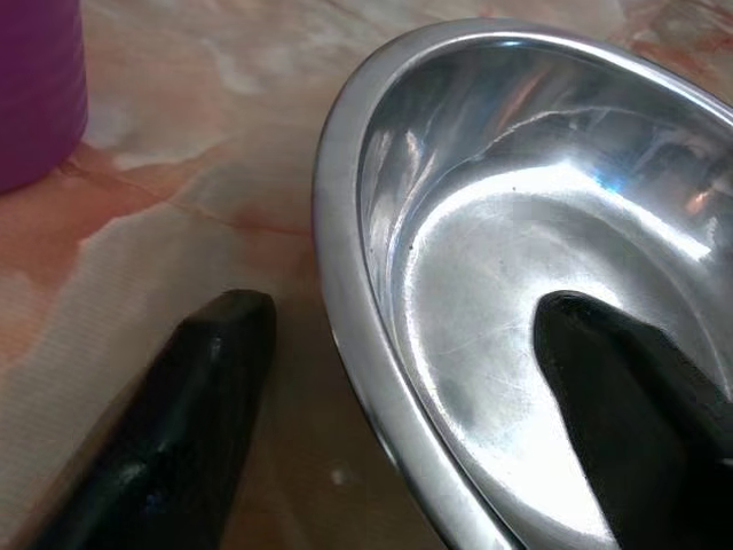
Prompt: Are the camera and the large bowl located at 515,264 separated by more than 7 cm? Reply YES or NO.
Response: YES.

Prompt: I'm wondering how far the large bowl located at 515,264 is from pixel 36,45.
Response: 13.2 cm.

Prompt: Which is nearest the camera out of pixel 380,331 and pixel 458,329?
Response: Pixel 380,331.

